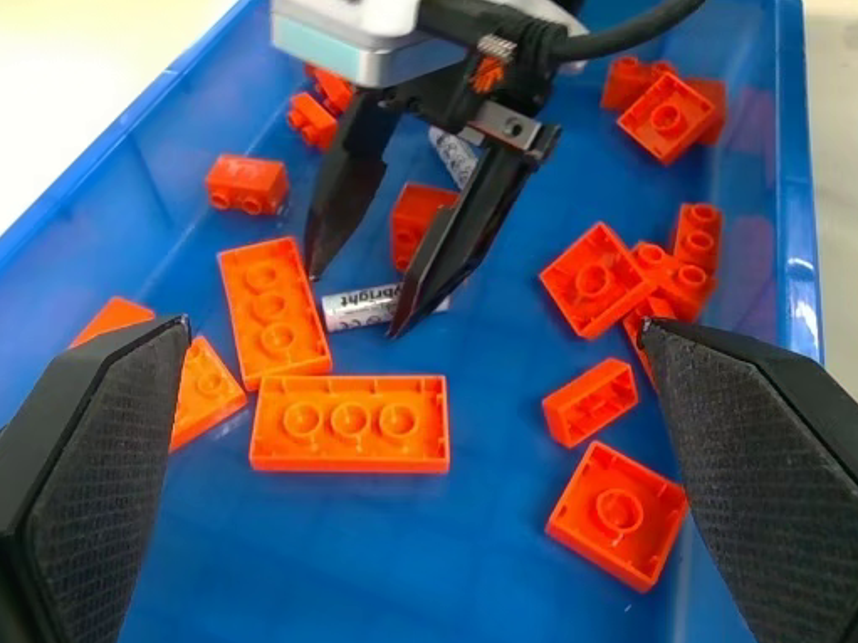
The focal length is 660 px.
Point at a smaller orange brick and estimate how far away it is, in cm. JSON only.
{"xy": [603, 392], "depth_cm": 20.8}
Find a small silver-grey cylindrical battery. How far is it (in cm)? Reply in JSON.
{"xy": [358, 308], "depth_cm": 23.5}
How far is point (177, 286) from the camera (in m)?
0.26
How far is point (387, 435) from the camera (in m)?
0.20
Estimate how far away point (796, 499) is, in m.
0.07
